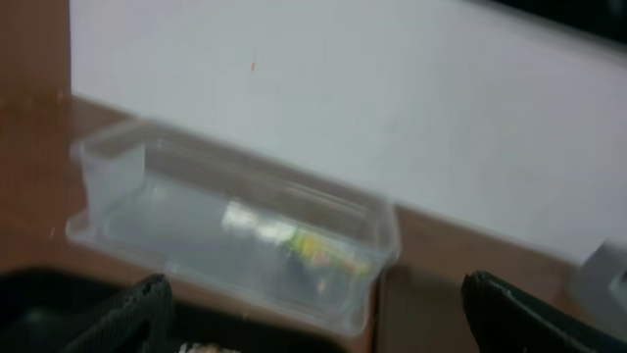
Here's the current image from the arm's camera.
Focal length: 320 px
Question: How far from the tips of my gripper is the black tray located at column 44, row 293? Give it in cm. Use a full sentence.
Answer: The distance separating the black tray located at column 44, row 293 from the fingertips is 26.9 cm.

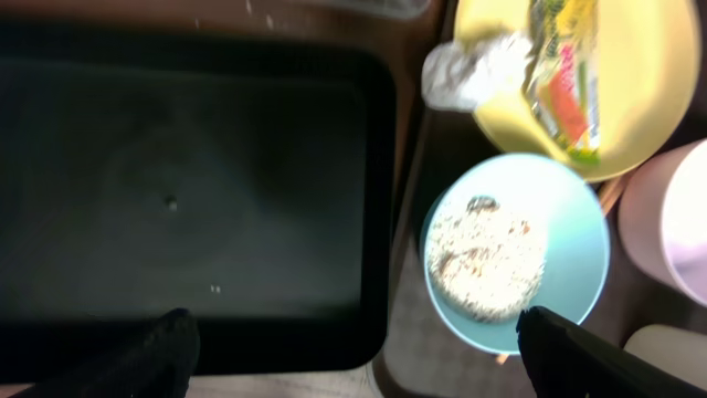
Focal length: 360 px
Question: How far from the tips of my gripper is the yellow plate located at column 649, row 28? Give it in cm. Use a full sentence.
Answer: The distance separating the yellow plate located at column 649, row 28 from the fingertips is 31.8 cm.

